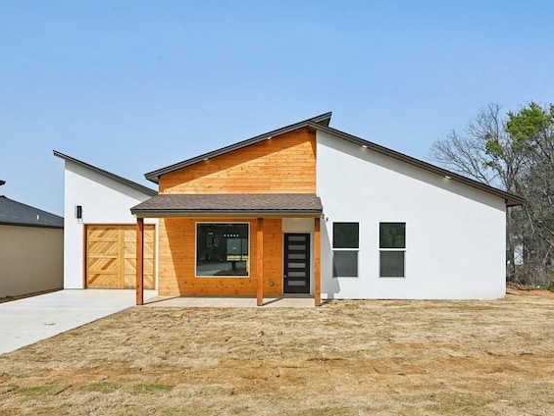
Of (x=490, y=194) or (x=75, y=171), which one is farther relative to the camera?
(x=75, y=171)

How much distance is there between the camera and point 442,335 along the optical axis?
8.57m

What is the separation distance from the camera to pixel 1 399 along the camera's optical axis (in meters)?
5.00

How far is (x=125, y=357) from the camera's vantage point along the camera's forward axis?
692 cm

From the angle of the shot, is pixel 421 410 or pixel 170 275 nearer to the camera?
pixel 421 410

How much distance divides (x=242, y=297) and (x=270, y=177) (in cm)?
375

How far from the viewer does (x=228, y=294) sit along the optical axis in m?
13.9

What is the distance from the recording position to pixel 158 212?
474 inches

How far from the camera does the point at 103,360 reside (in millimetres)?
6736

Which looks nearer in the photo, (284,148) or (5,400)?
(5,400)

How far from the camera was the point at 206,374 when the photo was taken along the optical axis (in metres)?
6.05

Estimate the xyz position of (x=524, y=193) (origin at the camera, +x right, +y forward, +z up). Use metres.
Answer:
(10.87, 19.78, 0.63)

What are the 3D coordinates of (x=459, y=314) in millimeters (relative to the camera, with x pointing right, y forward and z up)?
(4409, 10879, -2573)

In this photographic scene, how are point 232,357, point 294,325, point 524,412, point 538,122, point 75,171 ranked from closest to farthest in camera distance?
point 524,412 → point 232,357 → point 294,325 → point 75,171 → point 538,122

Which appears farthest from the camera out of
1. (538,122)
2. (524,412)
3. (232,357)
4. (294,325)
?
(538,122)

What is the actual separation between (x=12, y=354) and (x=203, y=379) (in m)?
3.42

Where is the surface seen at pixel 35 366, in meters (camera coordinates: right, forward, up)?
(-3.41, 6.40, -2.24)

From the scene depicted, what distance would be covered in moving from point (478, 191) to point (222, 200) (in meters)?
7.61

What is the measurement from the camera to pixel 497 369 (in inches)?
247

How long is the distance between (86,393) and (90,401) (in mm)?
305

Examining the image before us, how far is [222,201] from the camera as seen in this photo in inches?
507

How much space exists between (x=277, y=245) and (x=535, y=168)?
12.3m

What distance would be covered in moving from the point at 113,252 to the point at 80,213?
1763mm
